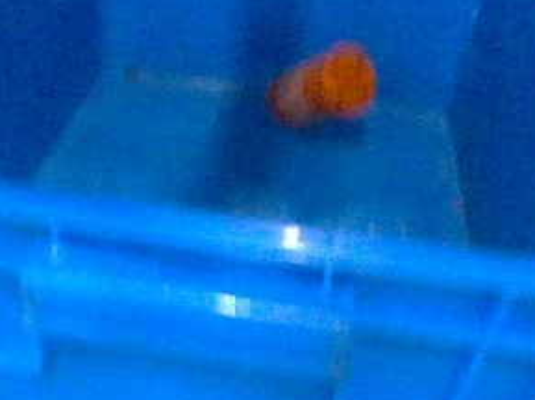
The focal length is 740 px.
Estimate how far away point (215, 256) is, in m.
0.221
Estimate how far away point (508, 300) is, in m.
0.208
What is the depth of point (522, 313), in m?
0.218
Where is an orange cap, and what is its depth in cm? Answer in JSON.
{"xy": [326, 86], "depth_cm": 53.3}
